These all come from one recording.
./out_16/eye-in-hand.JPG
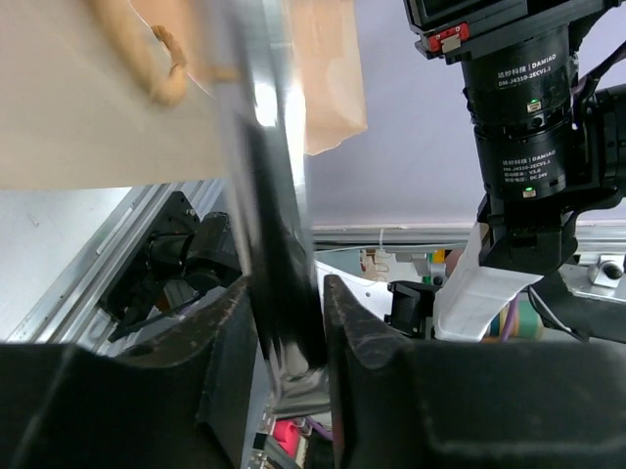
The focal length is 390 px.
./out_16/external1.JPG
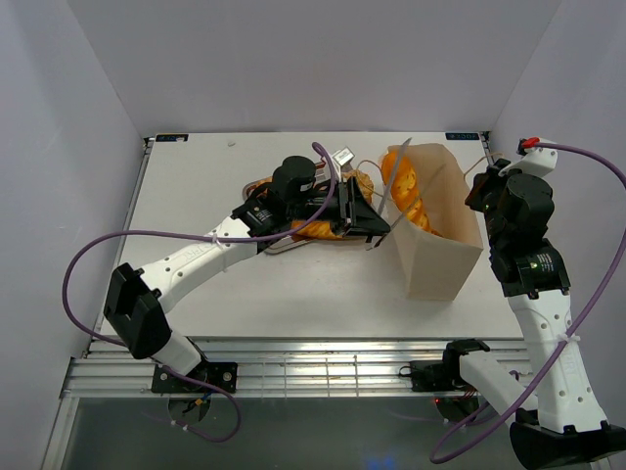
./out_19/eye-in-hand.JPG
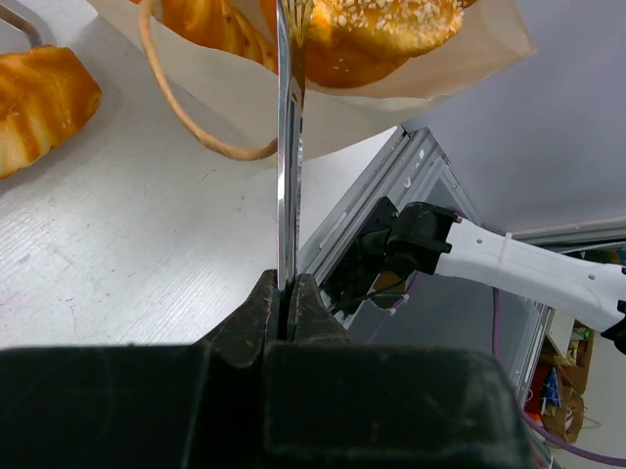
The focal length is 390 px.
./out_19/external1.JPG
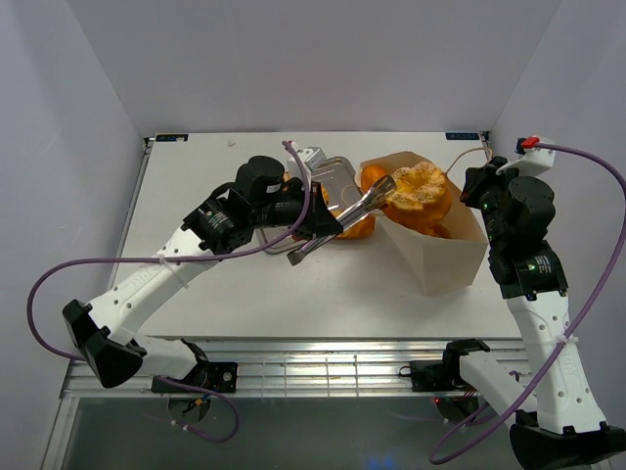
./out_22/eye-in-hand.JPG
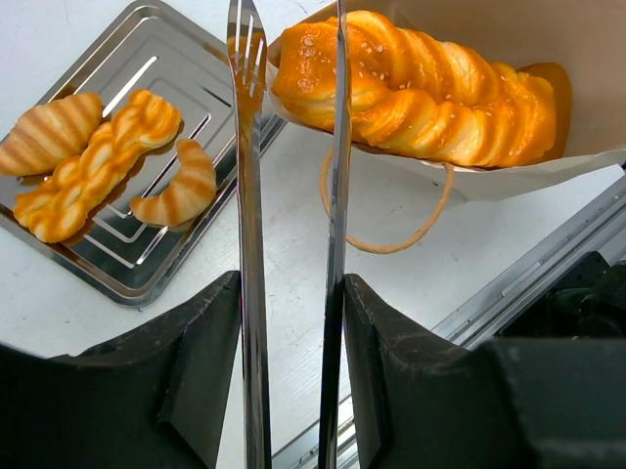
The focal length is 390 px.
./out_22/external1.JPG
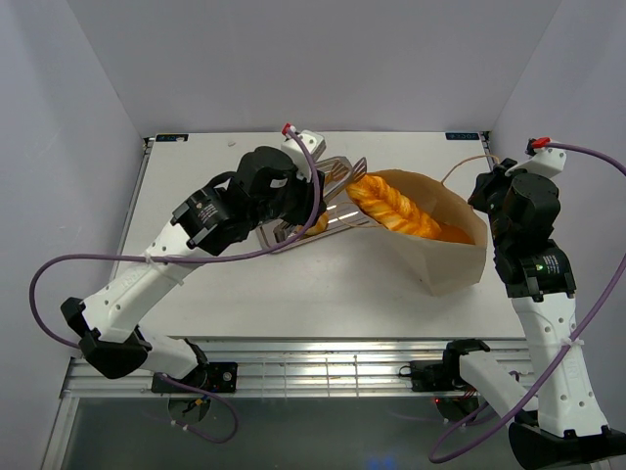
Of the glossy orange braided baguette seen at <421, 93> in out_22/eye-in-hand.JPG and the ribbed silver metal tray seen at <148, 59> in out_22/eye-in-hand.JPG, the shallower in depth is the glossy orange braided baguette.
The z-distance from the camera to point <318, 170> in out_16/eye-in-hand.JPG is 28 inches.
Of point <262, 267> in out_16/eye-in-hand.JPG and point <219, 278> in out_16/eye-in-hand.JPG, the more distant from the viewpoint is point <219, 278> in out_16/eye-in-hand.JPG.
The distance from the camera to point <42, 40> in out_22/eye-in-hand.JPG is 19 inches.
